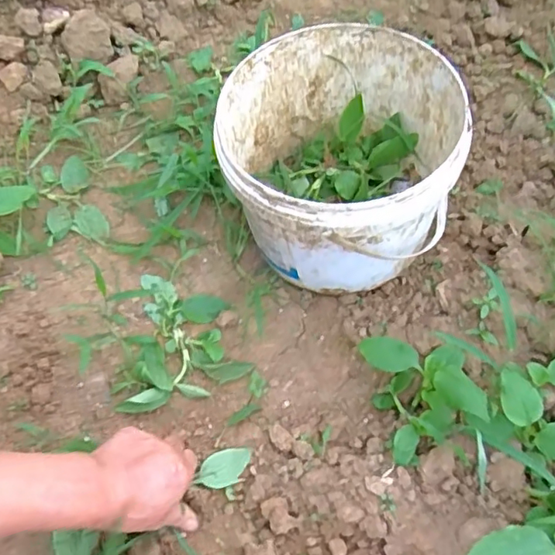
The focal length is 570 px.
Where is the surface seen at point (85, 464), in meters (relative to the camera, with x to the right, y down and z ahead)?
(-0.140, 0.136, 0.414)

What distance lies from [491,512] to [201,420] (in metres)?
0.280

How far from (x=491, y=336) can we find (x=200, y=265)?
31.8 cm

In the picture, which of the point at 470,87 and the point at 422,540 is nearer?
the point at 422,540

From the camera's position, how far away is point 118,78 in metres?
0.723

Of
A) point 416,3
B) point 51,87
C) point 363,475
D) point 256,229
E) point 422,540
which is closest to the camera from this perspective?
point 422,540

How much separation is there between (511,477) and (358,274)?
0.770 ft

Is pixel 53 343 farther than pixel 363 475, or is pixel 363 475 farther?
pixel 53 343

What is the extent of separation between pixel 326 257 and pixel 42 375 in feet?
1.024

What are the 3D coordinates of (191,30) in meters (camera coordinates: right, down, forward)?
(-0.121, -0.347, 0.800)

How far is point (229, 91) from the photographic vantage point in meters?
0.553

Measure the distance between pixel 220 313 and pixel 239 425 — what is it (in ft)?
0.397

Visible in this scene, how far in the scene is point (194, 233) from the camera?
661 millimetres

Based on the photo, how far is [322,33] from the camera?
57.9 centimetres

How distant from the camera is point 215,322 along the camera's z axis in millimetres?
610

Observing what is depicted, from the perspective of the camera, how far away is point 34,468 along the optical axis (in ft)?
1.264

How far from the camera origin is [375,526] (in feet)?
1.594

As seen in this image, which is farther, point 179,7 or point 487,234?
point 179,7

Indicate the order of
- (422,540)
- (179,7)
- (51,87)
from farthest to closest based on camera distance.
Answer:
(179,7)
(51,87)
(422,540)

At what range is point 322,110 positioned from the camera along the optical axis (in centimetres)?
66.5

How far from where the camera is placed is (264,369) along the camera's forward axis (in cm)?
59.8

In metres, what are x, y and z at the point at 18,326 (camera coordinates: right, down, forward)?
(-0.269, 0.051, 0.593)

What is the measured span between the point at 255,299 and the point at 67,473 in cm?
29.1
